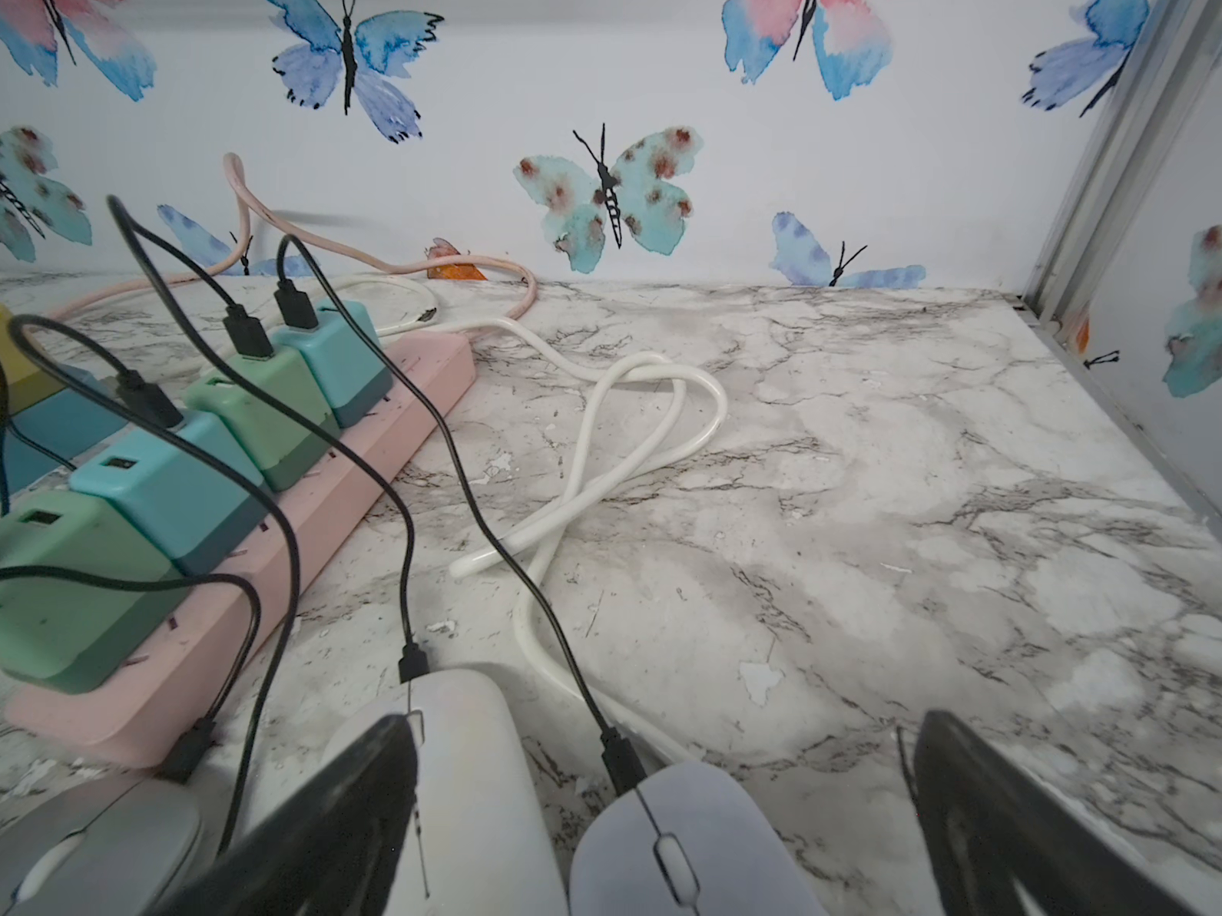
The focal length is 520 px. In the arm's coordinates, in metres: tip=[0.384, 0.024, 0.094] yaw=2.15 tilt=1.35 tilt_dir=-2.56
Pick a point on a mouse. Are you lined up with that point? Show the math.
Mouse: pixel (696, 851)
Going straight down, the gripper lands at: (653, 848)
Offset right in the image ≈ 0.011 m
Offset up in the image ≈ -0.001 m
Image right, in the arm's axes = (cos(yaw), sin(yaw)) = (cos(2.15), sin(2.15)) = (-0.547, 0.837)
Image up, in the arm's axes = (-sin(yaw), cos(yaw)) = (-0.837, -0.547)
Move = offset right * image right + offset up * image up = 0.011 * (-0.547, 0.837) + (-0.001) * (-0.837, -0.547) = (-0.005, 0.010) m
Goal = tip + move = (0.384, 0.024) + (-0.005, 0.010) = (0.379, 0.034) m
Distance to move = sqrt((-0.005)^2 + 0.010^2) = 0.011 m
Lined up (within 0.02 m)? 0.011 < 0.02, so yes
